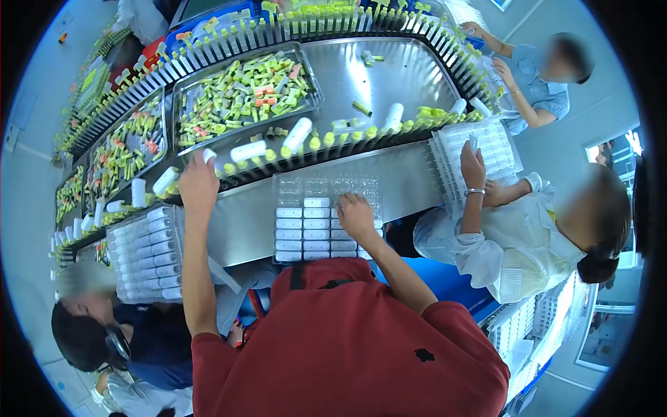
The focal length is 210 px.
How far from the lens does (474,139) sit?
0.45m

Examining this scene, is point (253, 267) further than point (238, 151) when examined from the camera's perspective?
Yes

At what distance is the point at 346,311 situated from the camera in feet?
1.10

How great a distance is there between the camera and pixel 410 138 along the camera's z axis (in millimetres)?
657

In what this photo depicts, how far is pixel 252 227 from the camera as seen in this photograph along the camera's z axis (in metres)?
0.64

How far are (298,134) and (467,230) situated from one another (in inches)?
19.92

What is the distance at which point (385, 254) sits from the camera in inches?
18.78

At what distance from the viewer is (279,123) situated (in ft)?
2.27

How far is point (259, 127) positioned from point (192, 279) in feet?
1.74

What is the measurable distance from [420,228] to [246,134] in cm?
83.6

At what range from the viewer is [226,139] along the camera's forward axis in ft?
2.21

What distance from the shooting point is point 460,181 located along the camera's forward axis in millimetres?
571

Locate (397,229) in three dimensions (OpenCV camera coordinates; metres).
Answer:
(0.488, 0.163, 1.368)

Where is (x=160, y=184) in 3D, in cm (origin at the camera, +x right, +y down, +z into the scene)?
(-39.4, -5.0, 40.0)

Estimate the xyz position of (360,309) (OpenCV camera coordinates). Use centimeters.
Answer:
(6.4, 18.9, 34.9)

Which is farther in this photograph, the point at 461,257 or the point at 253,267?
the point at 253,267

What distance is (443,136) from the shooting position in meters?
0.58

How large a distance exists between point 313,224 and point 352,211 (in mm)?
135

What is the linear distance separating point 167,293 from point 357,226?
56.1 centimetres

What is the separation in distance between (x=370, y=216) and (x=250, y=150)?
33.6 centimetres

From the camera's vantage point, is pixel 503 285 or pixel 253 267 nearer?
pixel 503 285
